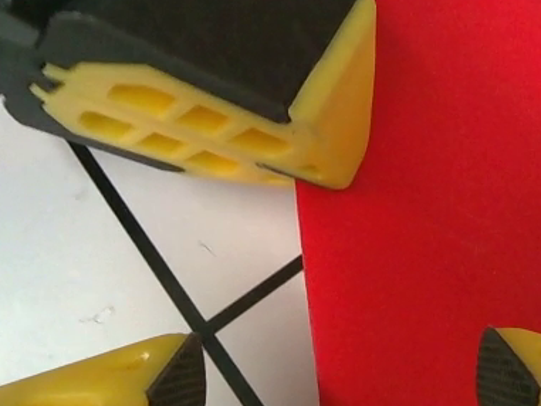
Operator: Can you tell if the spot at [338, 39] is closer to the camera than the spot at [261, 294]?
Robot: yes
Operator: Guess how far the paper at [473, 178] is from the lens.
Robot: about 15.4 cm
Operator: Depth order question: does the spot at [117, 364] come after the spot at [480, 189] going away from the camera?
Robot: no
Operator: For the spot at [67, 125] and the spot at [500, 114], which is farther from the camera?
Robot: the spot at [500, 114]
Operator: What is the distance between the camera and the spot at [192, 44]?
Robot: about 8.2 cm
